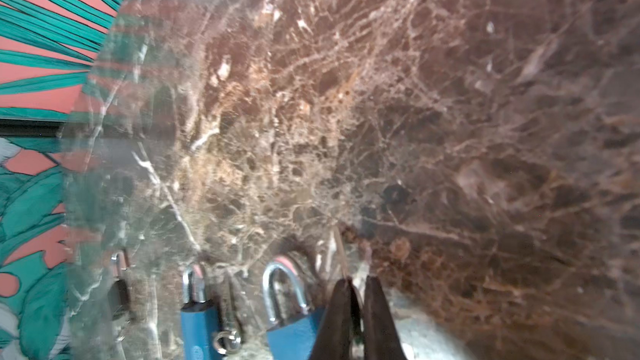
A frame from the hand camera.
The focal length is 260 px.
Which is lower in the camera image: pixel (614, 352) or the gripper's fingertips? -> pixel (614, 352)
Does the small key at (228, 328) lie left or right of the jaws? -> left
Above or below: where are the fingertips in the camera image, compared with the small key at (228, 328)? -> above
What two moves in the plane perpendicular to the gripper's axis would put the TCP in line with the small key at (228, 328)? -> left: 81mm and down: 88mm
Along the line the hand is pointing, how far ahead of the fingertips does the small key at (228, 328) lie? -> 39mm
